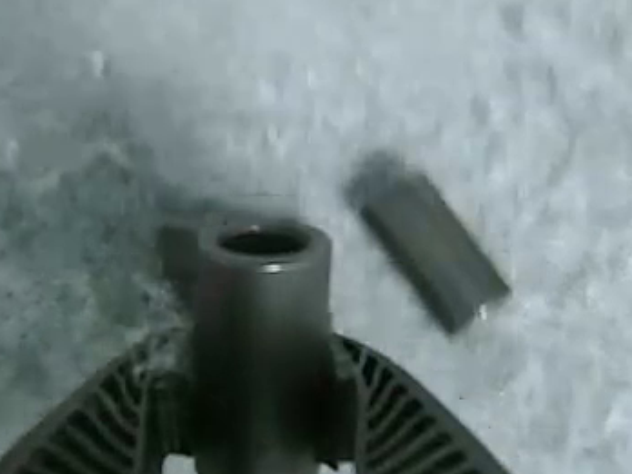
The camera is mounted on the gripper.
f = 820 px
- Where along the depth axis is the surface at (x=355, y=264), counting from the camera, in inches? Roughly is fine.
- 8 inches or so.
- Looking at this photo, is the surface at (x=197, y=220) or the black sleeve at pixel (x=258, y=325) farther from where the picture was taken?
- The farther one is the surface at (x=197, y=220).
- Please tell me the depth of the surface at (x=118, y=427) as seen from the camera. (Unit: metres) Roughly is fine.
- Close to 0.10 metres.
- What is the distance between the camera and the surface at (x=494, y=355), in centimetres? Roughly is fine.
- Close to 19 centimetres.
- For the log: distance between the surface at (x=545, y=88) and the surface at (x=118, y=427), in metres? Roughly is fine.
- roughly 0.14 metres
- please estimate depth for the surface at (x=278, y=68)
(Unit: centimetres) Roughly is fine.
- It's 20 centimetres away.
